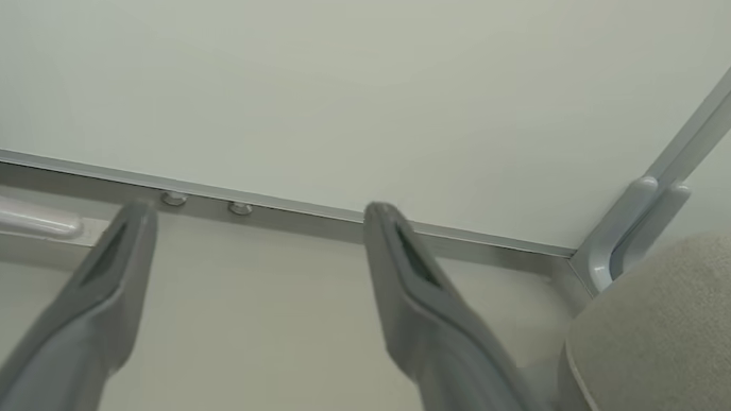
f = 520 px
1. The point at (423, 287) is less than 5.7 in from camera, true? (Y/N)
Y
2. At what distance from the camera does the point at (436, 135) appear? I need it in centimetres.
Depth: 75.7 cm.
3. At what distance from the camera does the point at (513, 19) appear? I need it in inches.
The camera is 26.6 in from the point at (513, 19).
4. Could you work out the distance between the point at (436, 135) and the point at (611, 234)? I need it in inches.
It's about 14.4 in.
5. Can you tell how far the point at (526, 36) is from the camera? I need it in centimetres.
It's about 69.4 cm away.
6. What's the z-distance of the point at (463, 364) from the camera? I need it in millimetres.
The point at (463, 364) sits about 84 mm away.
